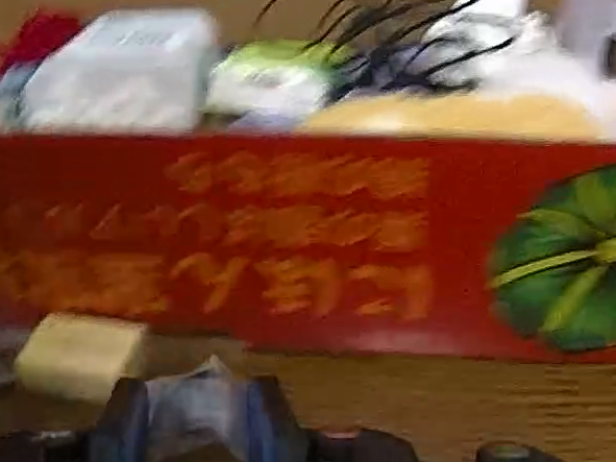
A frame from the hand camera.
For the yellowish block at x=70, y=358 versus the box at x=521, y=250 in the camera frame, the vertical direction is down.
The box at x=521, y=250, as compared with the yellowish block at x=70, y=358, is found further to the right in the image.
